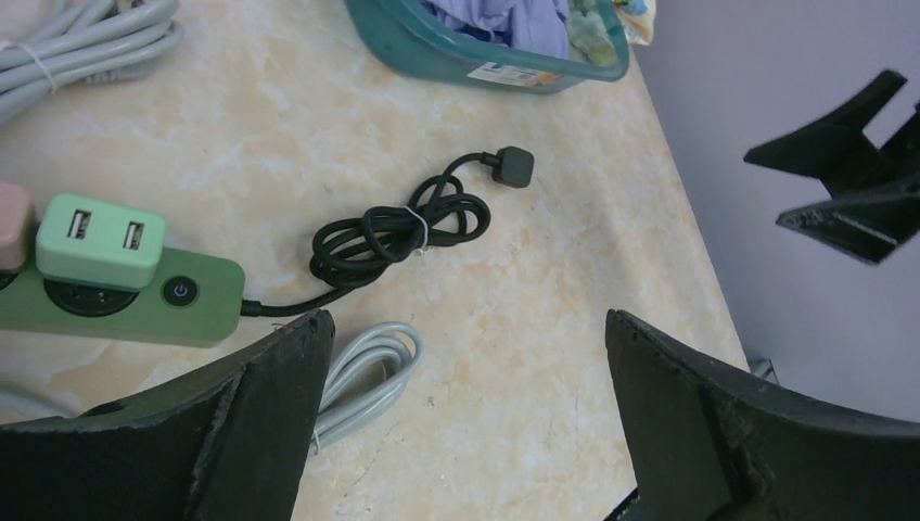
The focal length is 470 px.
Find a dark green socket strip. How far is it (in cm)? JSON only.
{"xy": [130, 299], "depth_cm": 22.3}
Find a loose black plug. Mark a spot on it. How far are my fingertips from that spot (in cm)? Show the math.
Where the fingertips would meet: at (467, 321), depth: about 14.9 cm
Loose black plug: at (512, 165), depth: about 43.6 cm
Ahead = object depth - fingertip depth = 43.6 - 14.9 = 28.7 cm
Right of the fingertips: about 4.2 cm
Down from the fingertips: about -10.7 cm
Total distance = sqrt(ahead^2 + right^2 + down^2) = sqrt(28.7^2 + 4.2^2 + (-10.7)^2) = 30.9 cm
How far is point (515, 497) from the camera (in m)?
0.376
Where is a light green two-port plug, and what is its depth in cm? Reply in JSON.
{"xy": [101, 242], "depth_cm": 18.5}
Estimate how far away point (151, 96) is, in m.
0.285
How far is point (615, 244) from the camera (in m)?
0.579
